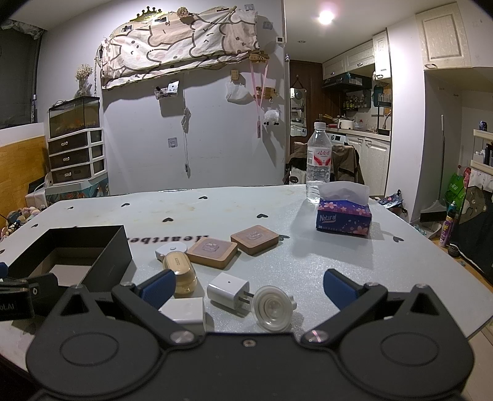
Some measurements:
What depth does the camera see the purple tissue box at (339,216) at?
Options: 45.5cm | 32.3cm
45.5cm
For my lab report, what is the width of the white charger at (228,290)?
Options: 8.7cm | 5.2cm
5.2cm
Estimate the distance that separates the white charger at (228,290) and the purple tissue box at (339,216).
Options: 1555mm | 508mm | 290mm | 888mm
290mm
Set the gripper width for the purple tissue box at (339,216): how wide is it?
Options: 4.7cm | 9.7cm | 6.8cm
6.8cm
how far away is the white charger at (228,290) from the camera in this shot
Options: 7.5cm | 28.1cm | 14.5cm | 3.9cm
28.1cm
